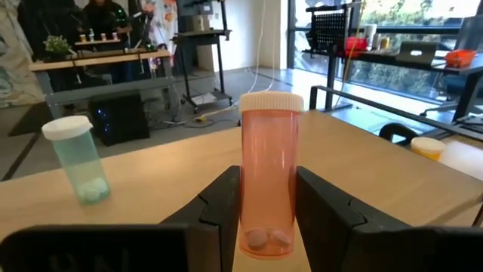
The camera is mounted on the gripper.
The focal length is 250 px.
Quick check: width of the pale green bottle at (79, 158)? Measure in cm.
2.6
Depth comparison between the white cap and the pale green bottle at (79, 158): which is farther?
pale green bottle
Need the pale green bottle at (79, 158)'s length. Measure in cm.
6.5
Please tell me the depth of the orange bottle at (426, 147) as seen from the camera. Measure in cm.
38.4
